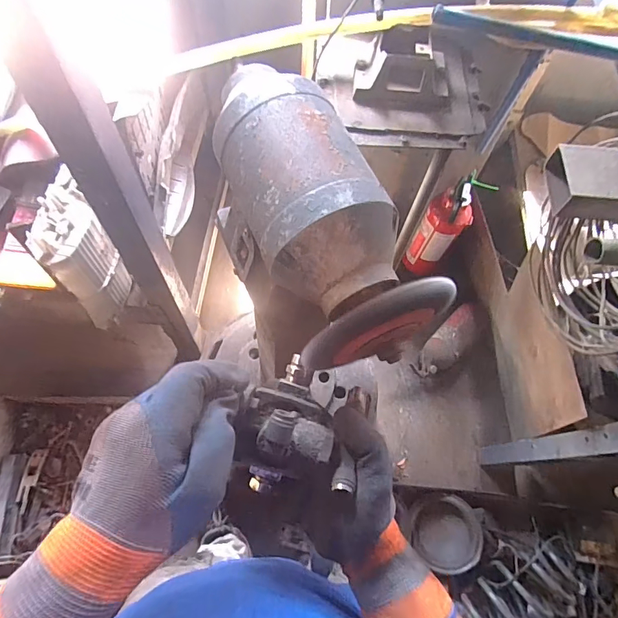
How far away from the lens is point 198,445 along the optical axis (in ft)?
0.77

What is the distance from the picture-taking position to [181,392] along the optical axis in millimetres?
243

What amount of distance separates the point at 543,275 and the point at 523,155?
2.348ft

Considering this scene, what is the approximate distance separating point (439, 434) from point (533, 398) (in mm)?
353

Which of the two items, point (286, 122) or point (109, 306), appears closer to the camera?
point (286, 122)

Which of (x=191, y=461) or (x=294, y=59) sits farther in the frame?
(x=294, y=59)

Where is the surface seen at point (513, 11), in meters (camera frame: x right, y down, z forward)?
(0.386, -0.560, 0.788)

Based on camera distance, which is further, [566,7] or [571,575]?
[571,575]

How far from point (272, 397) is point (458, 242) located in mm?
1261

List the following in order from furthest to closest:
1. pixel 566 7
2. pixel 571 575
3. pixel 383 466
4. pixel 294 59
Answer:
pixel 294 59
pixel 571 575
pixel 566 7
pixel 383 466

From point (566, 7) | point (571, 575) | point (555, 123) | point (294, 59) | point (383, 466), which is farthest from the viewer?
point (555, 123)

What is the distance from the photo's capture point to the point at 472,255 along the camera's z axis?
1404 mm

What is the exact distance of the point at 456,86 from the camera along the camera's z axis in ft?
2.73

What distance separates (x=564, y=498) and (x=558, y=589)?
0.805 ft

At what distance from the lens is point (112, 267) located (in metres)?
0.97

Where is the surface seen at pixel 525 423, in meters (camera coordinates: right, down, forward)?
(0.619, 0.329, 1.196)

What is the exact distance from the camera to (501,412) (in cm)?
135.2

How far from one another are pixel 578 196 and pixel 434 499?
3.020 feet

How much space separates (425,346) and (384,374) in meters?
0.16

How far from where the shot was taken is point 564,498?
1.18 m

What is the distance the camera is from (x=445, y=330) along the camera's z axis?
1384 millimetres

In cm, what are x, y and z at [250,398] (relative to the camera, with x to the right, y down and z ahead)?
(-4.6, 7.0, 32.6)

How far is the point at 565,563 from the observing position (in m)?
1.04
